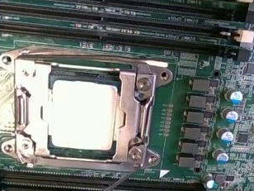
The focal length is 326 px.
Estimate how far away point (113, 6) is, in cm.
18.1
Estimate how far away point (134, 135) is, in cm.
20.3
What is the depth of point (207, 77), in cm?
20.0
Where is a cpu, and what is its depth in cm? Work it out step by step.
Position in the image: (82, 116)
Edges: (46, 111), (115, 119)
Apparent span = √((115 − 46)² + (119 − 111)²) = 69 px
Real span ≈ 4.2 cm
Distance = focal length × real span ÷ apparent span = 326 × 4.2 ÷ 69 = 19.8 cm
